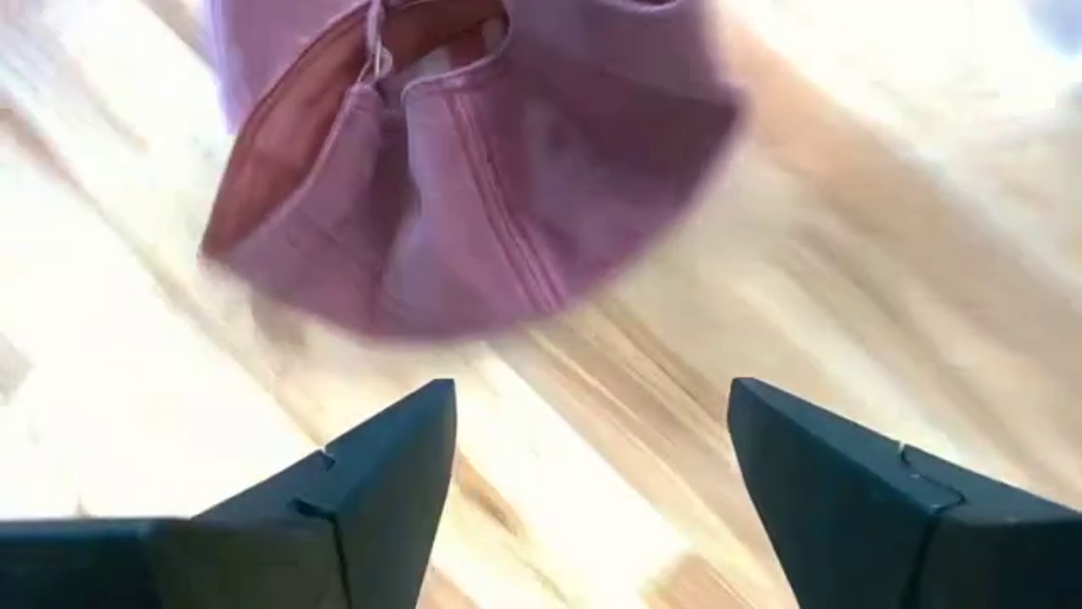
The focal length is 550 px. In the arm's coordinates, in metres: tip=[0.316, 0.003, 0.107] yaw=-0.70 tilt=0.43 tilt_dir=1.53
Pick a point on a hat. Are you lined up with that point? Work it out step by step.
Hat: at (457, 170)
Where the gripper would land: (658, 345)
Error right in the picture ≈ -0.078 m
Error up in the picture ≈ 0.071 m
Picture right, in the arm's axes = (cos(yaw), sin(yaw)) = (cos(-0.70), sin(-0.70)) = (0.765, -0.644)
Picture up, in the arm's axes = (-sin(yaw), cos(yaw)) = (0.644, 0.765)
Move = error right × picture right + error up × picture up = -0.078 × (0.765, -0.644) + 0.071 × (0.644, 0.765) = (-0.014, 0.105) m
Target = tip + move = (0.316, 0.003) + (-0.014, 0.105) = (0.302, 0.108) m
Distance to move = √((-0.014)² + 0.105²) = 0.106 m
Lined up (within 0.02 m)? 0.106 ≥ 0.02, so no
